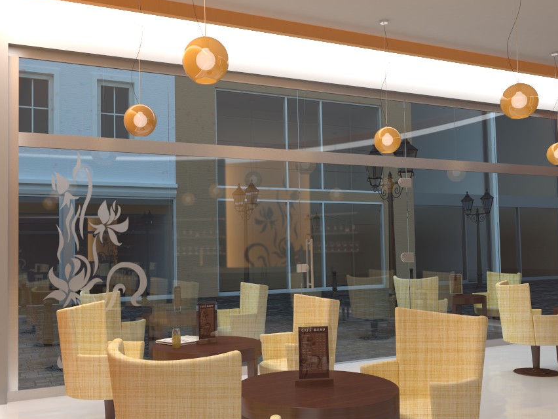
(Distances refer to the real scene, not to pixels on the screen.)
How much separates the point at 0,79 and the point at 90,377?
3183 millimetres

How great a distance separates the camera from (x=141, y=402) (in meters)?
2.24

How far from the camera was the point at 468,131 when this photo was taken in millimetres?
8444

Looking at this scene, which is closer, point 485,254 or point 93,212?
point 93,212

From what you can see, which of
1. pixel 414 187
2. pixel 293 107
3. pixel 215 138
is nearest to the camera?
pixel 215 138

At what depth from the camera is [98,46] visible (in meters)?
6.07

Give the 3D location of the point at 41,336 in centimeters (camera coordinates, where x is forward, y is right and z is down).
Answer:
(568, -236, 126)

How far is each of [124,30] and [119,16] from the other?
0.60 feet

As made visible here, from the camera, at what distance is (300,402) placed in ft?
9.07

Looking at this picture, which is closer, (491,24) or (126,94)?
(126,94)

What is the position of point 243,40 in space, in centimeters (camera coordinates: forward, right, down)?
(684, -42, -197)

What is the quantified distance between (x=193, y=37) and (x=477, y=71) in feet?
13.5

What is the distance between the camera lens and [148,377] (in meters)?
2.22

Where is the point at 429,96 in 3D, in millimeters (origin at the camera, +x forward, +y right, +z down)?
(8121, 2069, -1550)

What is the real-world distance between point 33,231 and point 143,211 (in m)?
1.13

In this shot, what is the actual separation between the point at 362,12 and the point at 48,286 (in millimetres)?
4406

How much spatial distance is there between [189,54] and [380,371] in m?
2.35

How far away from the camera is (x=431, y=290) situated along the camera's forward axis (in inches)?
312

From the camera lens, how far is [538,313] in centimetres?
687

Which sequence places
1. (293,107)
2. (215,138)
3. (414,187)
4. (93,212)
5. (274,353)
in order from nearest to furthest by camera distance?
(274,353) < (93,212) < (215,138) < (293,107) < (414,187)

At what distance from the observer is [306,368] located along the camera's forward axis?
310 centimetres

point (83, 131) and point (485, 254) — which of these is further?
point (485, 254)

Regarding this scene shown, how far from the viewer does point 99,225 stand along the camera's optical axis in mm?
6018
